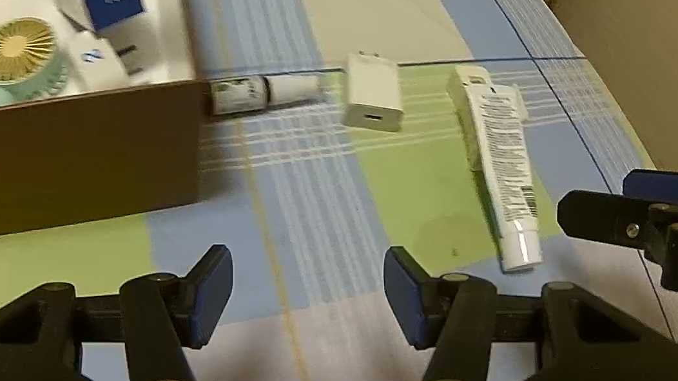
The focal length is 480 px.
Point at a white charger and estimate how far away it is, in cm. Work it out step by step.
Position in the image: (373, 100)
Opposite edges: (345, 91), (401, 93)
Apparent size = √((401 − 345)² + (93 − 91)²) = 56 px
Real size ≈ 4.2 cm
Depth = focal length × real size ÷ apparent size = 480 × 4.2 ÷ 56 = 36.0 cm
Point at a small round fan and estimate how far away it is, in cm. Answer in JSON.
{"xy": [15, 55], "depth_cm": 28.6}
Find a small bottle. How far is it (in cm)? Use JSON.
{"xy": [267, 94], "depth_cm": 33.3}
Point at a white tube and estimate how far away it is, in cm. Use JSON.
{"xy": [499, 161], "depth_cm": 32.1}
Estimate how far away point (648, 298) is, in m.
0.310
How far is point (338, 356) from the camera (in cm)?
25.6
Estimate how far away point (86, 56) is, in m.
0.280
